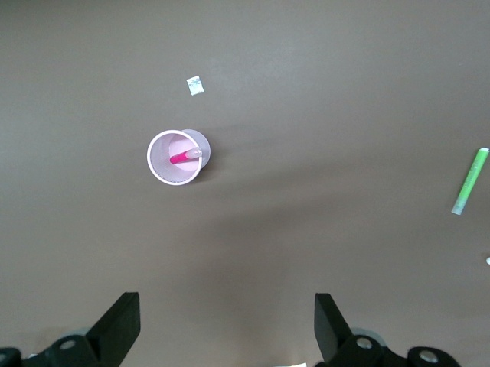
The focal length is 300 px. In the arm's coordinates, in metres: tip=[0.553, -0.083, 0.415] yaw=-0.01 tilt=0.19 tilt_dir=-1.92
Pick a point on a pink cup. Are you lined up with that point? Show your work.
Pink cup: at (201, 142)
Going straight down, the gripper lands at: (255, 161)
Error right in the picture ≈ -0.090 m
Error up in the picture ≈ 0.044 m
Picture right, in the arm's axes = (cos(yaw), sin(yaw)) = (cos(-0.01), sin(-0.01)) = (1.000, -0.010)
Picture up, in the arm's axes = (-sin(yaw), cos(yaw)) = (0.010, 1.000)
Move = error right × picture right + error up × picture up = -0.090 × (1.000, -0.010) + 0.044 × (0.010, 1.000) = (-0.090, 0.045) m
New position = tip + move = (0.553, -0.083) + (-0.090, 0.045) = (0.463, -0.038) m
Length of the move = √((-0.090)² + 0.045²) = 0.101 m
Lined up (within 0.02 m)? 0.101 ≥ 0.02, so no
